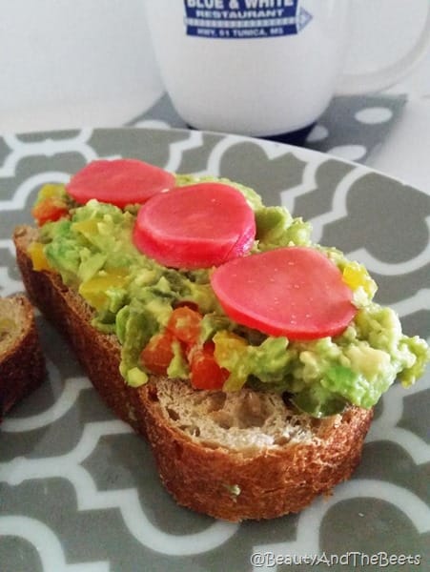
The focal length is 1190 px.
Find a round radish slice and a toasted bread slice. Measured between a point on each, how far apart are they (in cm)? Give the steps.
Round radish slice: at (285, 293), depth ≈ 28.6 cm
Toasted bread slice: at (209, 424), depth ≈ 29.2 cm
Difference in the image plane ≈ 3.7 cm
Depth difference = 29.2 − 28.6 = 0.6 cm
Distance = √(difference in the image plane² + depth difference²) = √(3.7² + 0.6²) = 3.7 cm
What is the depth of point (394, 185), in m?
0.377
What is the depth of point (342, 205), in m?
0.382
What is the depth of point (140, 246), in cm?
31.1
